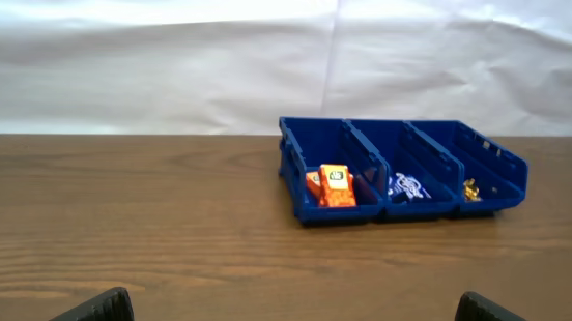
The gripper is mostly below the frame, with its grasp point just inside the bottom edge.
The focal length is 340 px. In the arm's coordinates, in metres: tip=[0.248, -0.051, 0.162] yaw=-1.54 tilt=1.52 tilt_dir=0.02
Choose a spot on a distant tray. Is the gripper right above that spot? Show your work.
Distant tray: pixel (289, 170)
Going straight down, the gripper lands: below the picture
Error right in the picture ≈ -0.005 m
Error up in the picture ≈ 0.327 m
Picture right, in the arm's axes = (cos(yaw), sin(yaw)) = (cos(-1.54), sin(-1.54)) = (0.031, -1.000)
Picture up, in the arm's axes = (-sin(yaw), cos(yaw)) = (1.000, 0.031)
Move = error right × picture right + error up × picture up = -0.005 × (0.031, -1.000) + 0.327 × (1.000, 0.031) = (0.327, 0.015) m
Goal = tip + move = (0.248, -0.051) + (0.327, 0.015) = (0.575, -0.036) m
Length of the move = √(0.327² + 0.015²) = 0.327 m
Lined up (within 0.02 m)? 0.327 ≥ 0.02, so no
